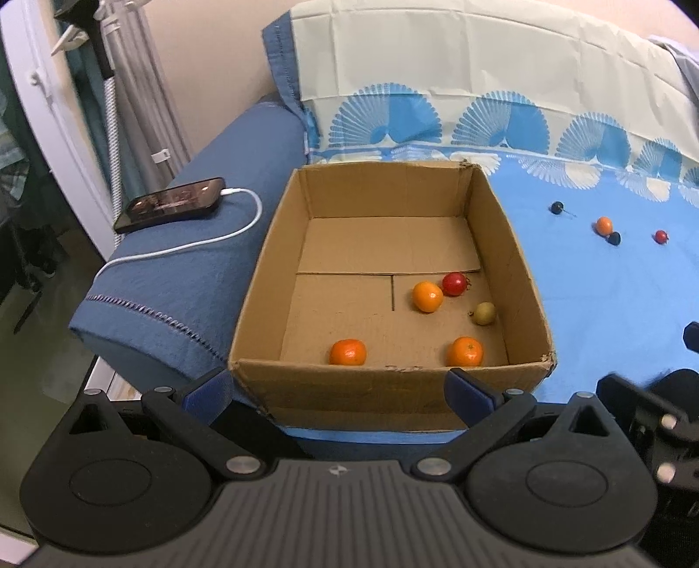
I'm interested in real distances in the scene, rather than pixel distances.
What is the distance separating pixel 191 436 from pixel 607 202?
838 mm

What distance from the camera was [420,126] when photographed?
68.5cm

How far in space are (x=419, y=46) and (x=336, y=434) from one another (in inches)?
30.46

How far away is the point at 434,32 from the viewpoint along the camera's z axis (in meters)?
0.539

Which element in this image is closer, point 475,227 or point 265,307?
point 265,307

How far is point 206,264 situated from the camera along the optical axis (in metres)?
0.338

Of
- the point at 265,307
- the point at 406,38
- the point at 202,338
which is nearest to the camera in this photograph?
the point at 202,338

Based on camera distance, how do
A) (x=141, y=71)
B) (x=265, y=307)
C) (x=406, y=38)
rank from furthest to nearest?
1. (x=141, y=71)
2. (x=406, y=38)
3. (x=265, y=307)

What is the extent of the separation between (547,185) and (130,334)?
79.5 cm

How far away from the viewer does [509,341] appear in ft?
1.085

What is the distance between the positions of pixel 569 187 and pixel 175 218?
2.559 feet

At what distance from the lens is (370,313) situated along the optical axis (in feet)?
1.346

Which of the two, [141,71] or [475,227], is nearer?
[475,227]

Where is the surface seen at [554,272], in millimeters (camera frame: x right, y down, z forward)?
(343, -30, 441)

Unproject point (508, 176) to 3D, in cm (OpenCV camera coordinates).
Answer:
(37.5, -25.7, 62.5)

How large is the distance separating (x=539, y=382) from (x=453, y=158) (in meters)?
0.611

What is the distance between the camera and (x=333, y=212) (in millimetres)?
533

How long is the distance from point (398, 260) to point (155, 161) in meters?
0.719

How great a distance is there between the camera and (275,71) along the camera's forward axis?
2.072ft

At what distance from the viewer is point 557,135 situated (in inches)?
24.78

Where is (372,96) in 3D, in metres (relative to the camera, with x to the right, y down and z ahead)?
(0.072, -0.452, 0.653)

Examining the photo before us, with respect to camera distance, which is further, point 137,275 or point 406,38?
point 406,38

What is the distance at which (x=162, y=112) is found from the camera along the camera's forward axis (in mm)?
800
